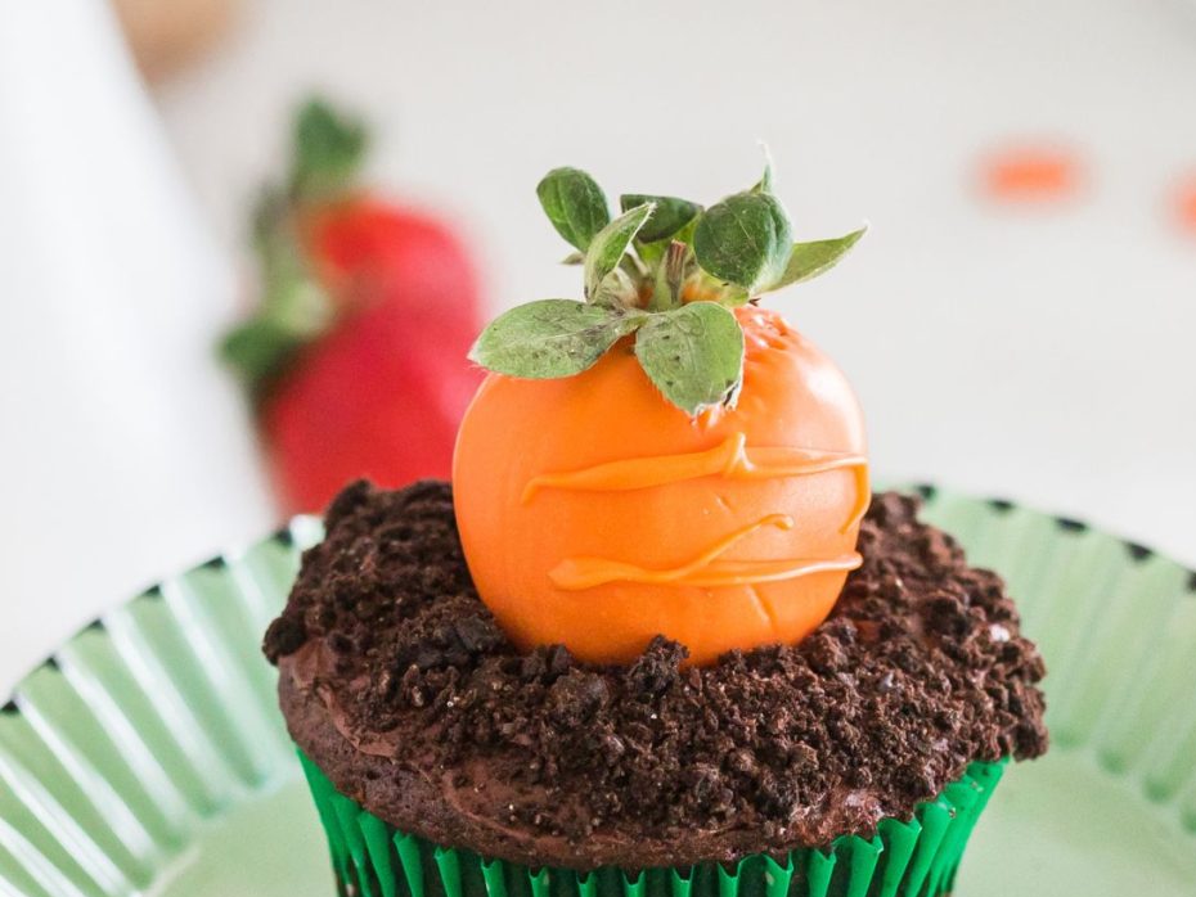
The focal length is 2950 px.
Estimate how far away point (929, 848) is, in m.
0.272
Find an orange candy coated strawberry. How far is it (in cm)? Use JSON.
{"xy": [662, 440], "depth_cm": 25.7}
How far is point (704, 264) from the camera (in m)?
0.254
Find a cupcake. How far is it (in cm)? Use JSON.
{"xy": [648, 697], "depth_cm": 26.0}
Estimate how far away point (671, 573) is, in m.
0.260
